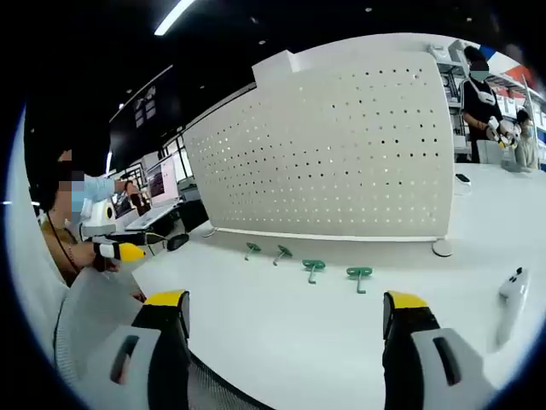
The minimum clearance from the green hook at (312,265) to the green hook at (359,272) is 5 cm.
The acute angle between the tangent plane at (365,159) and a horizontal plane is 90°.
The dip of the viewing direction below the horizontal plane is 18°.
